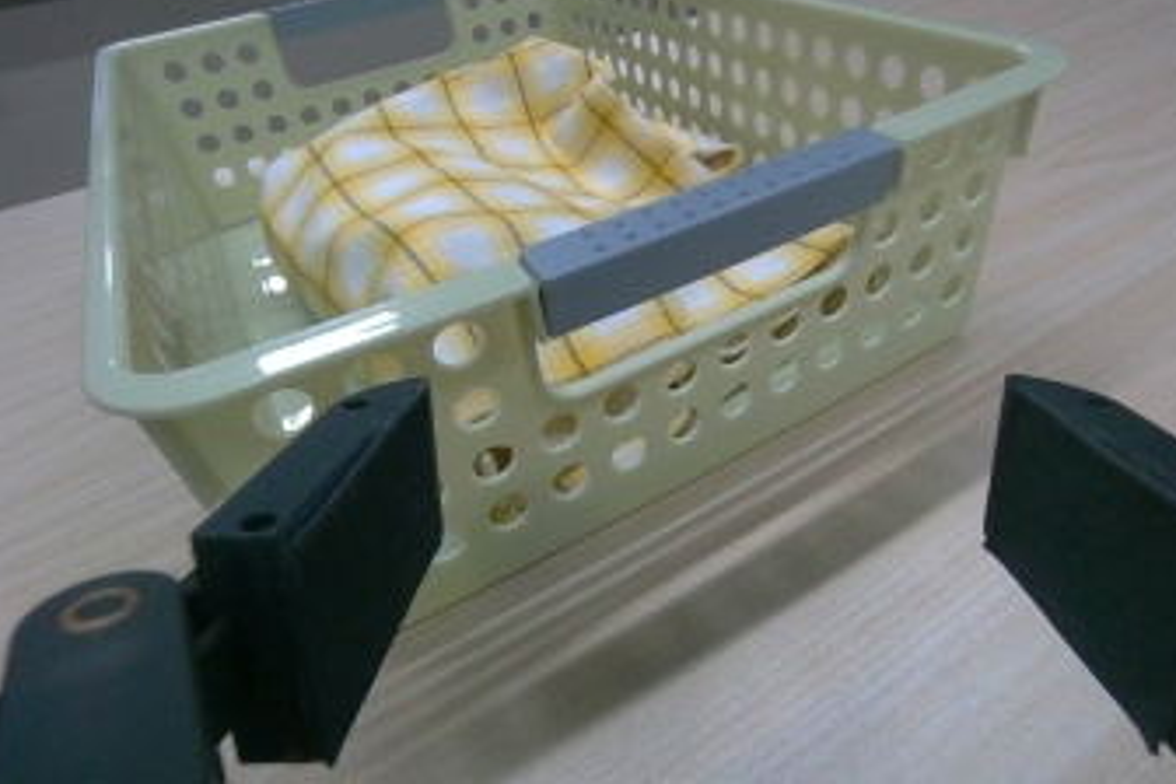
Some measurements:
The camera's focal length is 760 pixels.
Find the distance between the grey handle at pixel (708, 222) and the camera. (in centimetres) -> 13.3
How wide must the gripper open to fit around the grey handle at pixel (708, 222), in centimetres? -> 1.5
